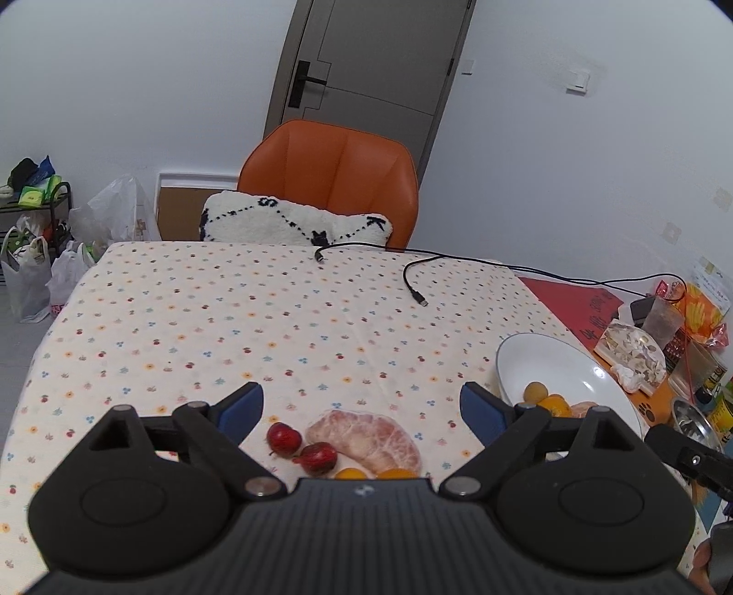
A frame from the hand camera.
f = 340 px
Looking at this photo, what's the depth of the spot at 432,142?
1665 mm.

Is the spot at 126,423 farther from the camera than the spot at 410,122, or is it the other way around?
The spot at 410,122.

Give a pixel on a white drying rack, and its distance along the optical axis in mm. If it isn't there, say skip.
skip

At which pixel can you see the tabletop, and how far away, in mm? If it isn't there, say skip.
229,311, 337 mm

